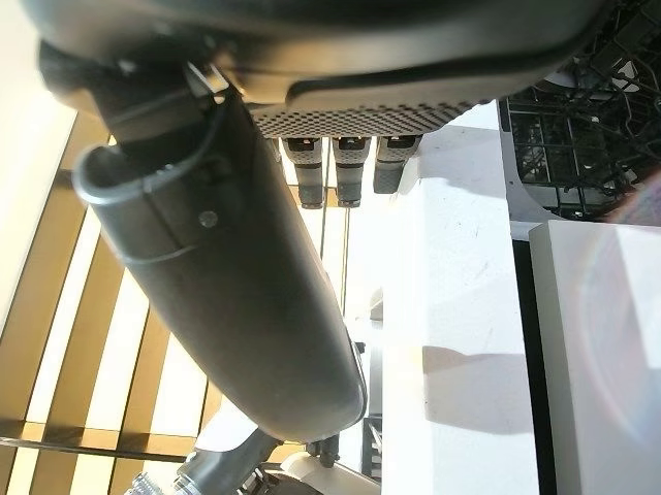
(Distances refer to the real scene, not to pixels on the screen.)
range the spot at (x=199, y=362) to the spot at (x=396, y=178): 0.116 m
farther one between the spot at (x=274, y=344) and the spot at (x=356, y=390): The spot at (x=356, y=390)
distance from the spot at (x=274, y=344) to the spot at (x=237, y=209): 0.032 m
